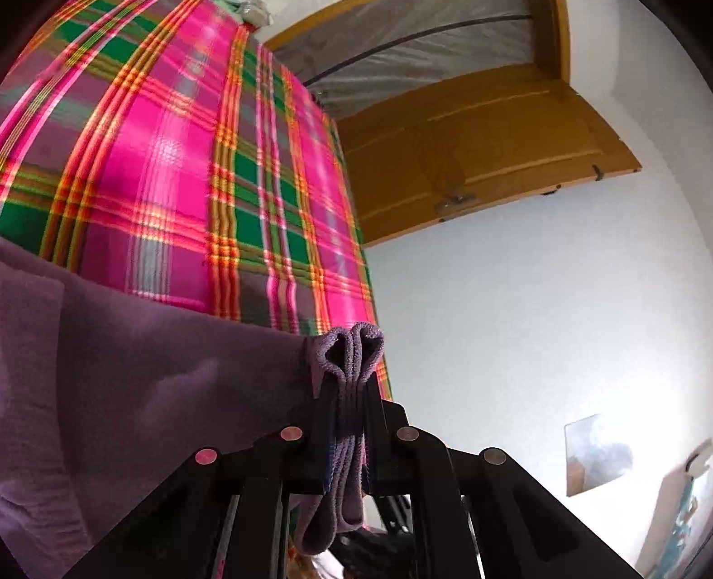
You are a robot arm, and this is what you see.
What distance separates the spot at (522, 341) from the camera? Tell me briefly.
=> 103.3 cm.
What depth would a depth sensor at the camera report for the spot at (549, 170)? Tell me briefly.
=> 91.5 cm, roughly.
In this picture, how far from the camera is the spot at (398, 182)? Tell me briefly.
=> 124.6 cm, roughly.
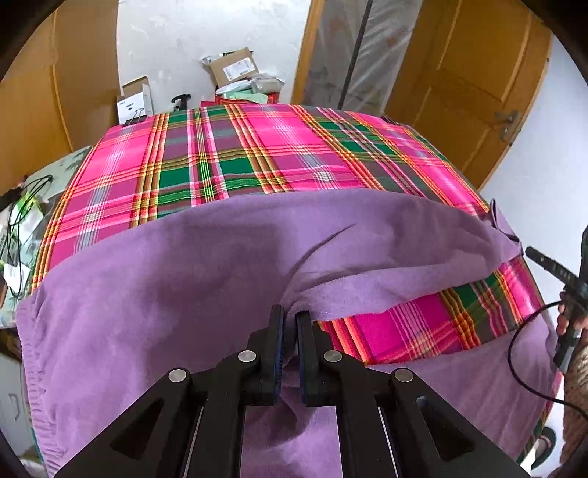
What distance separates the spot at (196, 150) from the camera? Tell me briefly.
=> 26.2 cm.
What depth would a depth sensor at the camera report for the spot at (333, 395)? Tell me briefly.
=> 6.4 cm, roughly.
In this picture, how far from the camera is the spot at (220, 243)? Tell me briefly.
=> 16.5 cm, roughly.
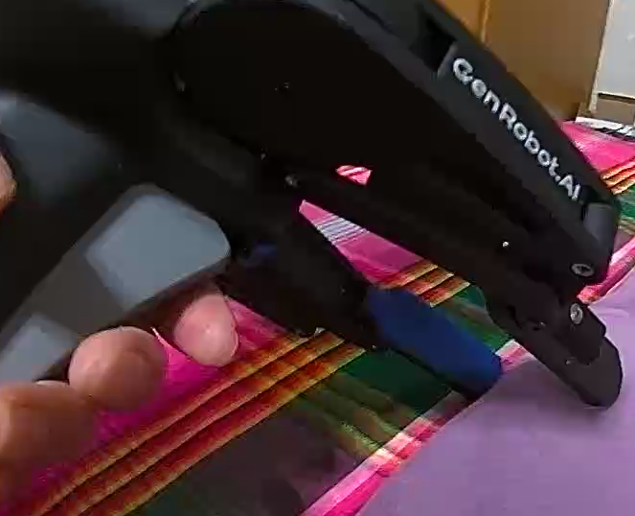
What distance separates the spot at (132, 129) from the camera? Tell me briefly.
=> 9.4 cm.
What depth would a depth sensor at the camera report for the spot at (142, 157)? Tell me briefly.
=> 9.9 cm, roughly.
In this picture, how far from the camera is the spot at (268, 194)? Tell me briefly.
=> 11.0 cm, roughly.
